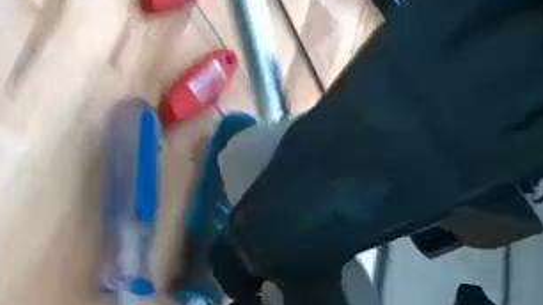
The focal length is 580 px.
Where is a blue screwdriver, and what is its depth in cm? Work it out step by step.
Location: (130, 195)
Endpoints: (104, 239), (152, 241)
Size in the image = sqrt((152 - 104)**2 + (241 - 239)**2) = 48 px
Physical size ~ 2.3 cm
Depth = focal length * physical size / size in the image = 580 * 2.3 / 48 = 27.8 cm
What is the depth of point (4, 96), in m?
0.27
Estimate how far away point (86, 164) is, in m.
0.30
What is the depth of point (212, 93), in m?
0.36
